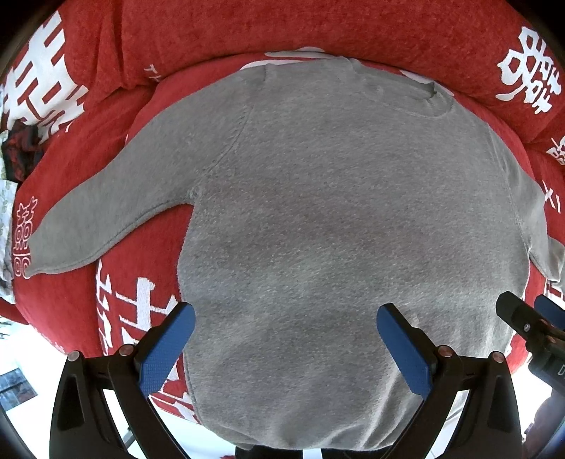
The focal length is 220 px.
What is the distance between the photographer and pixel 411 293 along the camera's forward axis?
15.9 centimetres

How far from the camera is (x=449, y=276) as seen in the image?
0.527 feet

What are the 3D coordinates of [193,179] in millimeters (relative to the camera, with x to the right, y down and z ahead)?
(-81, -55, 179)

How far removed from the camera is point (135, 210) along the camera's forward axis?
0.19 meters

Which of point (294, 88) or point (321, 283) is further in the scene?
point (294, 88)

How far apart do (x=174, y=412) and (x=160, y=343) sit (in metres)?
0.24

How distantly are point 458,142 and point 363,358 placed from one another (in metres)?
0.27

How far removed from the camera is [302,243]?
16.7cm

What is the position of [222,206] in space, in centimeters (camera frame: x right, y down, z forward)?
(-4.9, -2.8, 17.2)

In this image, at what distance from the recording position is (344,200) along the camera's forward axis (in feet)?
0.57

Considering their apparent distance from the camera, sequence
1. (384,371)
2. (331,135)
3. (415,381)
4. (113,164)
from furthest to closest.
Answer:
1. (113,164)
2. (331,135)
3. (384,371)
4. (415,381)

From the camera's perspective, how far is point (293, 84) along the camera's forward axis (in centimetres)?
19.9

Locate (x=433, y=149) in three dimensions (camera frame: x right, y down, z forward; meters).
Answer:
(0.167, -0.101, 0.185)

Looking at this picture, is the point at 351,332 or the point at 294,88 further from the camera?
the point at 294,88

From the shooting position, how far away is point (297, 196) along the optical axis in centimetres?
17.5

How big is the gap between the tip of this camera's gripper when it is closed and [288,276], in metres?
0.04

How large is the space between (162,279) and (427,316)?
251 mm

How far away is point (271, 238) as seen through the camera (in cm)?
16.7

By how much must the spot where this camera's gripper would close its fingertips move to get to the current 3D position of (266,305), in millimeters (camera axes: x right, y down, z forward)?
(-13, 15, 34)

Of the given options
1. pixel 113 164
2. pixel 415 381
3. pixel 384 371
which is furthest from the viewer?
pixel 113 164

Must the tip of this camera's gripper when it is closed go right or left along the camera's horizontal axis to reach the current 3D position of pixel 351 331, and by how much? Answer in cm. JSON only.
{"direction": "right", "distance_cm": 5.5}

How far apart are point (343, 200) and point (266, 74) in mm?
178

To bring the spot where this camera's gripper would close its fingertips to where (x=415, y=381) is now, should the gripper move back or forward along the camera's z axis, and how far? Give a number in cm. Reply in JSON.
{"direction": "back", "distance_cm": 7.0}

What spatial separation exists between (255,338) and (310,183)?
0.446 ft

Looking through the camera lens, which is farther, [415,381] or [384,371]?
[384,371]

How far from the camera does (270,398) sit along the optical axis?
162 mm

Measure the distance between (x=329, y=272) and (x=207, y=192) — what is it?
12.0cm
